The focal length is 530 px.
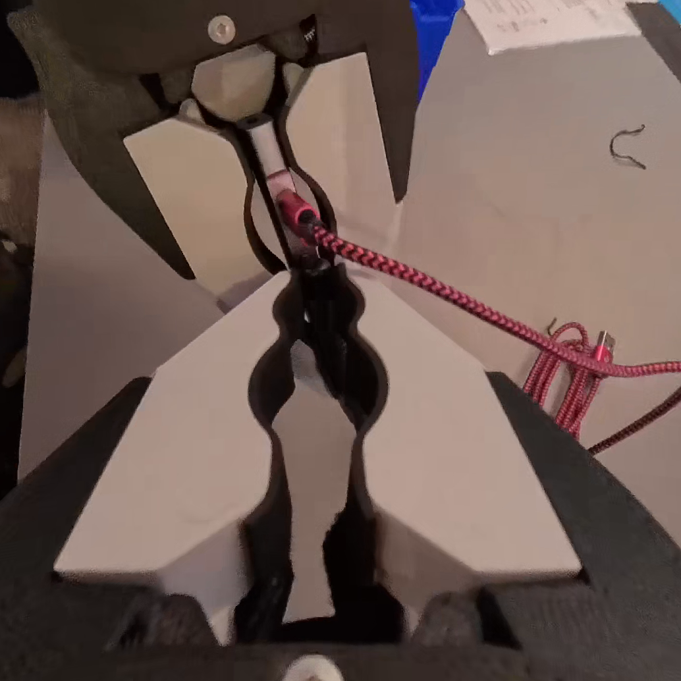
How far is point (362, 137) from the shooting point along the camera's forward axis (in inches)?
5.54

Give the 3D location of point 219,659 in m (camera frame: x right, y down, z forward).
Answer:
(-0.012, 0.031, 0.052)

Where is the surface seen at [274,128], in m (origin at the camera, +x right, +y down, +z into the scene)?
(-0.018, -0.057, 0.138)

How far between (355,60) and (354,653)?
129 millimetres

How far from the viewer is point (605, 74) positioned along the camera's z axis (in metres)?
0.505

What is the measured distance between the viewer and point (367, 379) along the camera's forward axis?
0.335 ft

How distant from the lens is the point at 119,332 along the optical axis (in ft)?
1.111

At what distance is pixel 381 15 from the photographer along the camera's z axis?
129 mm

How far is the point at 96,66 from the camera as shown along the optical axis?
4.74 inches

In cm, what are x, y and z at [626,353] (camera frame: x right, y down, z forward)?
(19.0, 0.6, 36.6)

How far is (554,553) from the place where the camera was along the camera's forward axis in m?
0.068

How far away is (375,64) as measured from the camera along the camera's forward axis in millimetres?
134

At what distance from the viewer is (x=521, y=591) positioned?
0.211 feet
